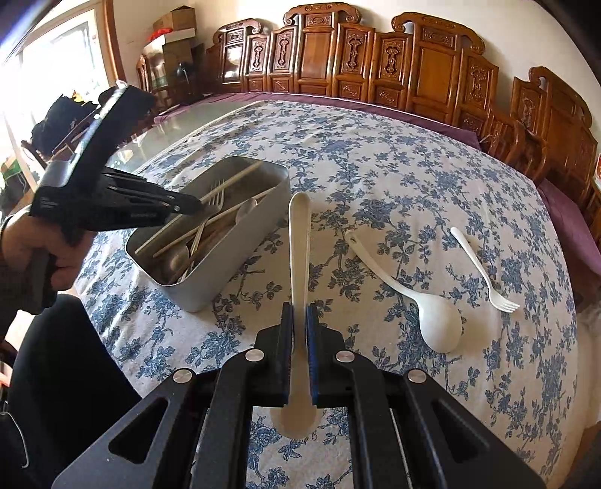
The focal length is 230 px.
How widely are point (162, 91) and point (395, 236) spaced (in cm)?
195.7

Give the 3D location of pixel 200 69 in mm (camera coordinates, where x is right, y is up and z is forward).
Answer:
(-854, 1602, 1391)

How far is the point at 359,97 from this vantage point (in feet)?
3.499

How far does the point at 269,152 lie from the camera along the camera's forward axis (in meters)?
0.425

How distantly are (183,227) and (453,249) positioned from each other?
0.366 m

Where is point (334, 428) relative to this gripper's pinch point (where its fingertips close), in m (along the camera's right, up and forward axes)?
(0.028, -0.106, 0.019)

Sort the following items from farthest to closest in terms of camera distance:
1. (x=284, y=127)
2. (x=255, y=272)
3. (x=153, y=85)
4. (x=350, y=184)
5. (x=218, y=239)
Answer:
(x=153, y=85) > (x=284, y=127) > (x=350, y=184) > (x=218, y=239) > (x=255, y=272)

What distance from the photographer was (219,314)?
220 mm

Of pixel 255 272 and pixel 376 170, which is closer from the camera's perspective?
pixel 255 272

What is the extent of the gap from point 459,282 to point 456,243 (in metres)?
0.065

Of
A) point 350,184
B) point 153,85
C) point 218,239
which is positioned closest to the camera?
point 218,239

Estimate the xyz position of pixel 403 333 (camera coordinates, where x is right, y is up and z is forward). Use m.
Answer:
(0.100, -0.076, 0.196)

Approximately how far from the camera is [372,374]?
0.069 metres

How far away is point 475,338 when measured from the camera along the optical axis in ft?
0.593

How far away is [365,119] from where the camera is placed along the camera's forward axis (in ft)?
1.794

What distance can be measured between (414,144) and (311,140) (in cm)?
24.3

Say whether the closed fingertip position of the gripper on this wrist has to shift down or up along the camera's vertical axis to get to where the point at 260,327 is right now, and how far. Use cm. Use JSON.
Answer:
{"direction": "down", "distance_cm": 3.3}

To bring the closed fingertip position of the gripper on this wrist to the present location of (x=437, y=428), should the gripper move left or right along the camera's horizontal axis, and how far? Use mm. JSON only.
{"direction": "right", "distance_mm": 37}

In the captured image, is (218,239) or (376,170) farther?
(376,170)

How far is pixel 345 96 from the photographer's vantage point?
1.105 meters

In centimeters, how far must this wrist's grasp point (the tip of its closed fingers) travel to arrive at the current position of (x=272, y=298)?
10.4

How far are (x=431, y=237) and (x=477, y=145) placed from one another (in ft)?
3.023

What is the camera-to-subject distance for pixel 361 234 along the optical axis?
0.907ft

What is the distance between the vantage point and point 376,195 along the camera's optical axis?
32.7 cm

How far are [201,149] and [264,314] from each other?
42.9 centimetres

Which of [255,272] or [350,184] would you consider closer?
[255,272]

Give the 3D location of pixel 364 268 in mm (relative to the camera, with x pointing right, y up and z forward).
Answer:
(71, -16, 246)
